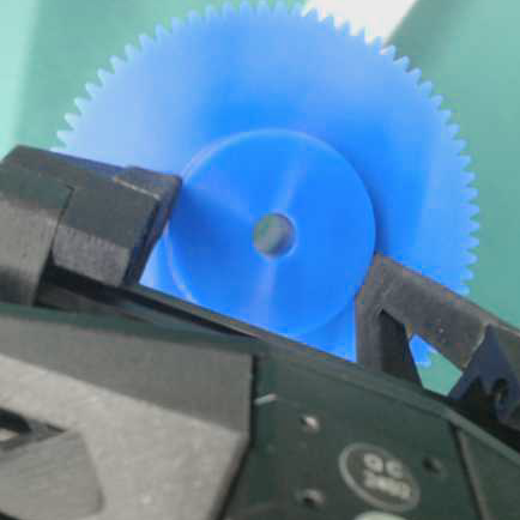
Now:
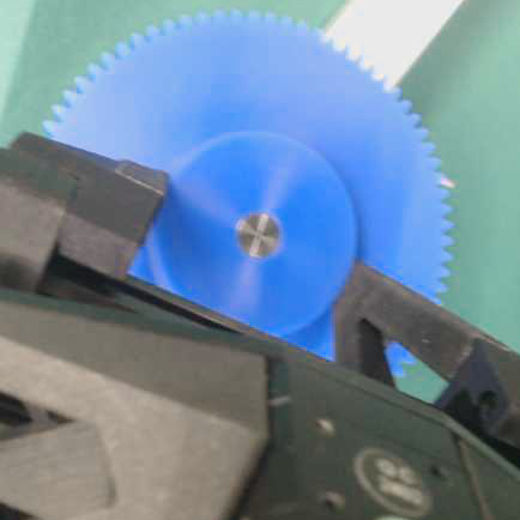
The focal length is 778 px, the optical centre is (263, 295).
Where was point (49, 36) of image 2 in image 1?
[57, 44]
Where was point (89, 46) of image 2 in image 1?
[96, 53]
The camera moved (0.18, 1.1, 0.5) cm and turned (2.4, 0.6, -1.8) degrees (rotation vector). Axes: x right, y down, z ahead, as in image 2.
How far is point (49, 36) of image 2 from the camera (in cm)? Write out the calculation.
Same point in image 1: (57, 44)
Lens distortion: small
Without the rotation = (57, 44) rotated by (-2.4, -0.6, 1.8) degrees = (58, 73)
Disparity in y = 73 - 36 = 37 px
Pixels from centre = 73 - 295 = -222 px
Depth = (focal length * move down - pixels from centre * move ahead) / disparity = (778 * 1.1 - (-222) * 0.5) / 37 = (855.8 - (-111)) / 37 = 966.8 / 37 = 26.1 cm
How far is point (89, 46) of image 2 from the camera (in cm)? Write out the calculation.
Same point in image 1: (96, 53)
Lens distortion: small
Without the rotation = (96, 53) rotated by (-2.4, -0.6, 1.8) degrees = (97, 83)
Disparity in y = 83 - 46 = 37 px
Pixels from centre = 83 - 295 = -212 px
Depth = (focal length * move down - pixels from centre * move ahead) / disparity = (778 * 1.1 - (-212) * 0.5) / 37 = (855.8 - (-106)) / 37 = 961.8 / 37 = 26.0 cm
